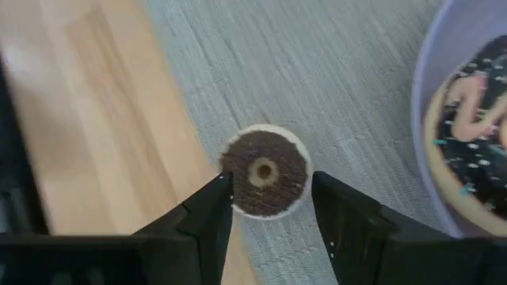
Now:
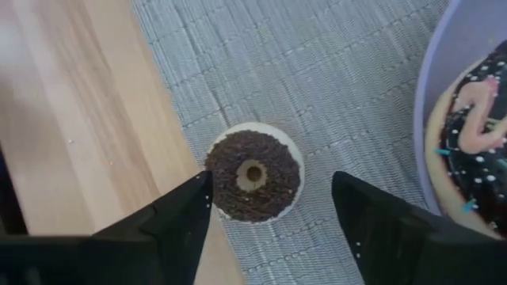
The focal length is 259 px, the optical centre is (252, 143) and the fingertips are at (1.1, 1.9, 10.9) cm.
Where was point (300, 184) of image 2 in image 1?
[308, 178]
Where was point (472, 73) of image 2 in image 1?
[461, 70]
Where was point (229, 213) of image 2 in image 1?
[242, 208]
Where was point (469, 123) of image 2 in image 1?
[461, 114]
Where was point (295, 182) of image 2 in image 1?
[303, 177]
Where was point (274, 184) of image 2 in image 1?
[284, 178]
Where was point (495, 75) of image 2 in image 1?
[481, 70]
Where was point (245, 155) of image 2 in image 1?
[256, 153]
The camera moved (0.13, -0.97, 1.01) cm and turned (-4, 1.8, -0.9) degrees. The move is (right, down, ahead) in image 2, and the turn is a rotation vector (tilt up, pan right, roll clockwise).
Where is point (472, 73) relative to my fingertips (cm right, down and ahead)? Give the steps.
In image 1: (461, 70)
Lens distortion: small
Corrected for the turn = (461, 70) rotated by (4, -1.8, 0.9) degrees = (453, 55)
Parallax in x = 453 − 472 = -19 px
Pixels from centre = 453 − 252 = 201 px
Depth = (focal length × move right − pixels from centre × move ahead) ÷ parallax = (259 × 0.13 − 201 × 1.01) ÷ (-19) = (33.67 − 203.01) ÷ (-19) = -169.34 ÷ (-19) = 8.9 cm
Right of the camera ≈ 7.7 cm
Down from the camera ≈ -2.5 cm
From the fingertips = (right, down, depth) − fingertips = (7.7, -2.5, 8.9) − (1.1, 1.9, 10.9) = (6.6, -4.4, -2.0) cm
Would closing now pinch that exact spot? no
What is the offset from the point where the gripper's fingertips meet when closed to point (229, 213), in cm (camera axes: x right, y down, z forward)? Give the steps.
In image 1: (242, 208)
Lens distortion: small
Corrected for the turn = (242, 208) rotated by (4, -1.8, 0.9) degrees = (233, 189)
Parallax in y = 189 − 213 = -24 px
Pixels from centre = 189 − 143 = 46 px
Depth = (focal length × move down − pixels from centre × move ahead) ÷ parallax = (259 × (-0.97) − 46 × 1.01) ÷ (-24) = (-251.23 − 46.46) ÷ (-24) = -297.69 ÷ (-24) = 12.4 cm
Right of the camera = (x − centre x) × depth ÷ focal length = (229 − 252) × 12.4 ÷ 259 = -1.1 cm
Down from the camera = (y − centre y) × depth ÷ focal length = (213 − 143) × 12.4 ÷ 259 = 3.4 cm
From the fingertips = (right, down, depth) − fingertips = (-1.1, 3.4, 12.4) − (1.1, 1.9, 10.9) = (-2.2, 1.5, 1.5) cm
Would closing now pinch that exact spot? no
